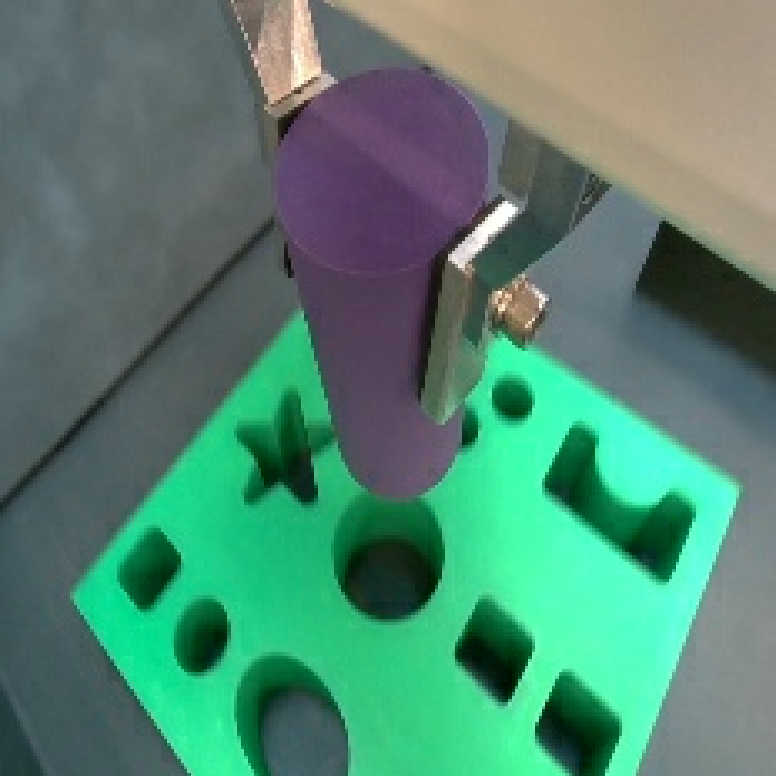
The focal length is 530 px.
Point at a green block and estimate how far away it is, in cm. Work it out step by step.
Pixel: (566, 556)
Opposite edges: (143, 506), (660, 698)
Size in pixels = sqrt((660 - 143)**2 + (698 - 506)**2) = 552 px
True size ~ 24.5 cm
Distance from the camera = focal length * true size / size in pixels = 530 * 24.5 / 552 = 23.5 cm
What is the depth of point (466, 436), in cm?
28.8
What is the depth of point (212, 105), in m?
0.390
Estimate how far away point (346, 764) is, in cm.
25.3
